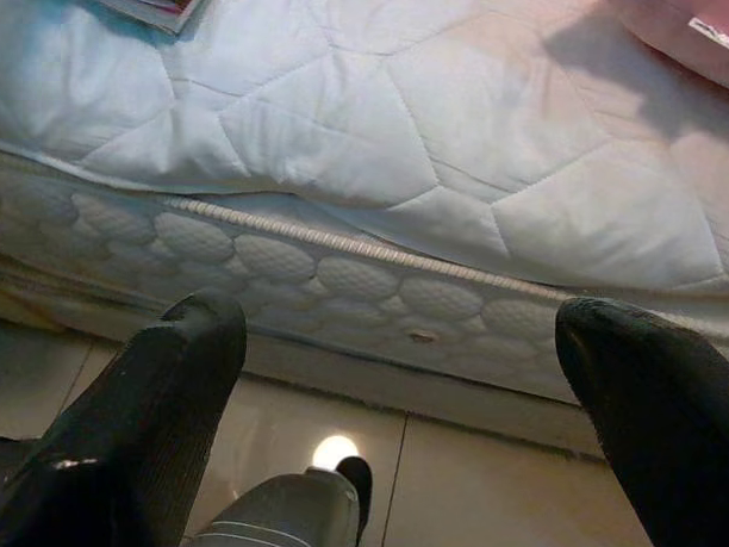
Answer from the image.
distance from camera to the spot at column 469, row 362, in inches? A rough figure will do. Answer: Looks like 19 inches.
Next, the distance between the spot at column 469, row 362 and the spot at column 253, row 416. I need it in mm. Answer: My estimate is 409 millimeters.
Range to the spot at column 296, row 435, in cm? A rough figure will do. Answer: 75 centimeters from the camera.
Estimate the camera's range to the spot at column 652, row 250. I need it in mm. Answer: About 305 millimeters from the camera.
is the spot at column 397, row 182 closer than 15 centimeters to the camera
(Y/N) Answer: N.
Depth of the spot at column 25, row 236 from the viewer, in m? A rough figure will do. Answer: Looks like 0.45 meters.
